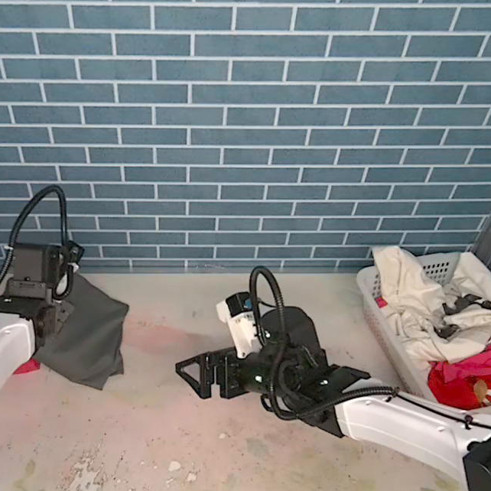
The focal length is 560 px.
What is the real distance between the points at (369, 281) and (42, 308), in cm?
66.3
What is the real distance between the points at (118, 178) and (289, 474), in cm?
63.0
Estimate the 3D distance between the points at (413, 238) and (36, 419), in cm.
86.0
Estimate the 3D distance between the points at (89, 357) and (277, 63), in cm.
60.5
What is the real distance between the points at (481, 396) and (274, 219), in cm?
50.8
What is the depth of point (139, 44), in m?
0.894
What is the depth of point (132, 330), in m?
1.134
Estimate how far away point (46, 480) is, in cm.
92.6
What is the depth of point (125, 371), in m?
1.067
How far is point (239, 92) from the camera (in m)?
0.952
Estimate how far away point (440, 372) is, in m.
1.024
